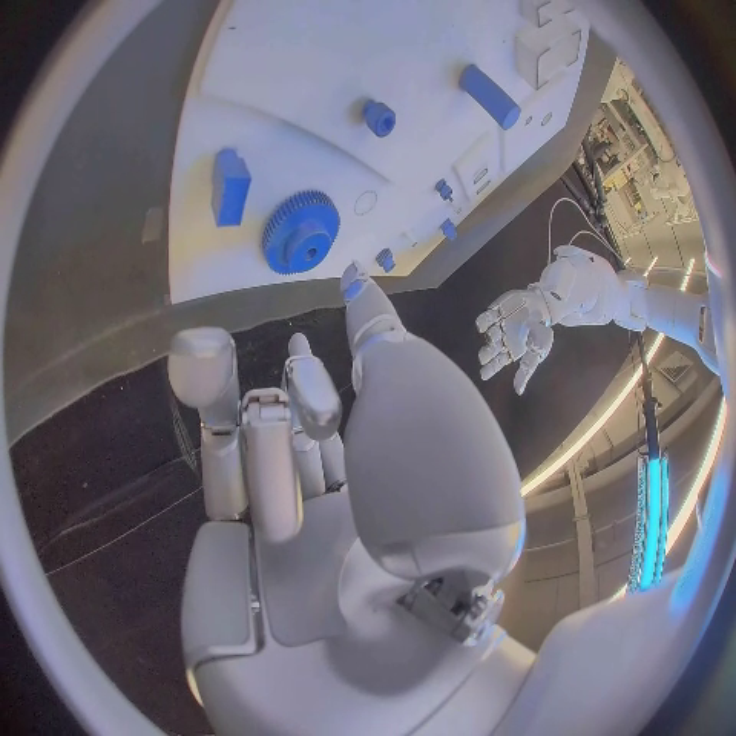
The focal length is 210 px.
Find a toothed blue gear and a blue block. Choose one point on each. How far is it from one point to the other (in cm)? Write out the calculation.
Toothed blue gear: at (302, 229), depth ≈ 12.1 cm
Blue block: at (230, 177), depth ≈ 5.9 cm
Offset in the image plane ≈ 1.8 cm
Depth offset = 12.1 - 5.9 = 6.2 cm
Total distance = √(offset in the image plane² + depth offset²) = √(1.8² + 6.2²) = 6.5 cm
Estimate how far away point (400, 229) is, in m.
0.232
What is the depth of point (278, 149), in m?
0.080
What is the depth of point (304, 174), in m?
0.103
